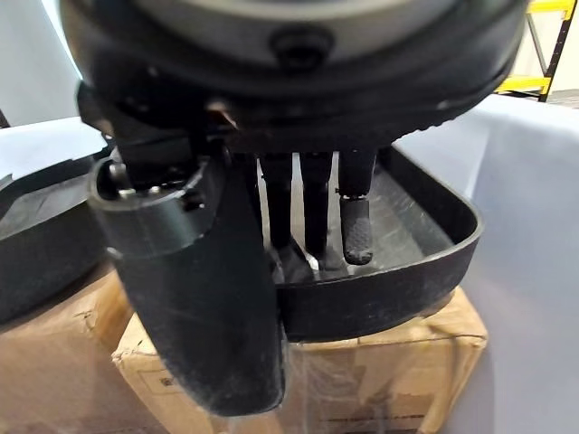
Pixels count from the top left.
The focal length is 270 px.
The range from the camera to the point at <126, 276> is 6 centimeters.
Straight-line distance, the point at <126, 276> to the point at <201, 359>: 3 centimeters.
From the lens, the point at <322, 303> is about 10 centimeters away.
